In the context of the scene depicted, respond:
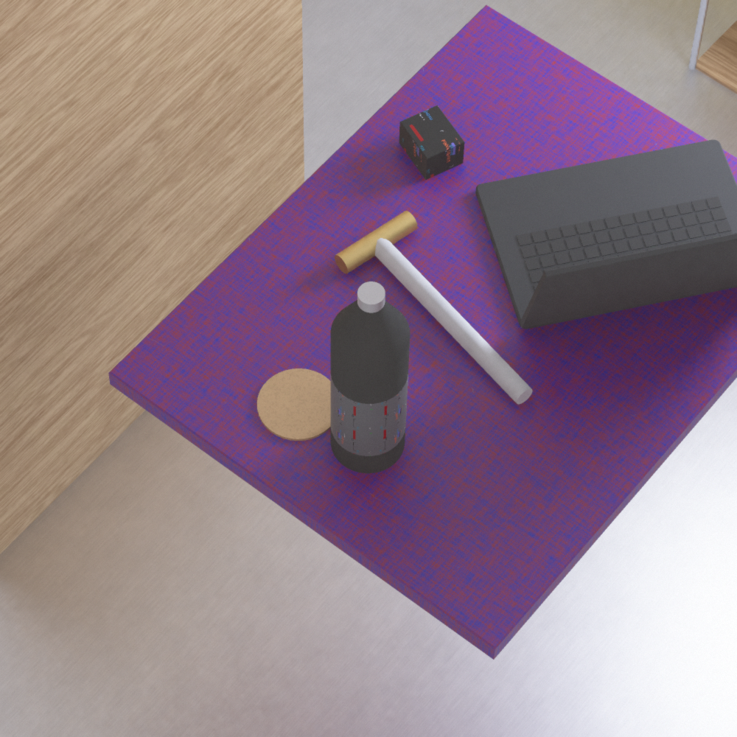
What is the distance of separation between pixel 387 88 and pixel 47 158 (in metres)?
1.182

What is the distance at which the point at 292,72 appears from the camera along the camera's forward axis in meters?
3.759

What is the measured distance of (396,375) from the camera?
278.4 centimetres

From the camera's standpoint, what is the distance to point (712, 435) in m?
3.999

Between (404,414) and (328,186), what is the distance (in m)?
0.410

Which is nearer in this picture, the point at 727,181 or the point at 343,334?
the point at 343,334

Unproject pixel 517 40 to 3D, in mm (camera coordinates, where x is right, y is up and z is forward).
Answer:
(195, 432, 3300)

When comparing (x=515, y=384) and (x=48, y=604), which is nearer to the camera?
(x=515, y=384)

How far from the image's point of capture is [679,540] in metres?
3.896

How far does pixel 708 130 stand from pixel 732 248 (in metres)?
1.449

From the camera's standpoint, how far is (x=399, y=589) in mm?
2885

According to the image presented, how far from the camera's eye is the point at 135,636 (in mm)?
3795

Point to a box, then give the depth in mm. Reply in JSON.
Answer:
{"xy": [431, 142], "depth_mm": 3150}

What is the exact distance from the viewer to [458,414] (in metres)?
2.988

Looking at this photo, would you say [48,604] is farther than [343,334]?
Yes

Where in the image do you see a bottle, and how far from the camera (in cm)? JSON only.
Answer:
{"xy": [368, 382], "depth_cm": 277.4}

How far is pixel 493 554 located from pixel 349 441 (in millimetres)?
211

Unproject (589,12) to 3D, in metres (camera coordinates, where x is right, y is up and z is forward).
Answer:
(0.395, 0.634, 4.470)

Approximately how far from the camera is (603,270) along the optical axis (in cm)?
288.1
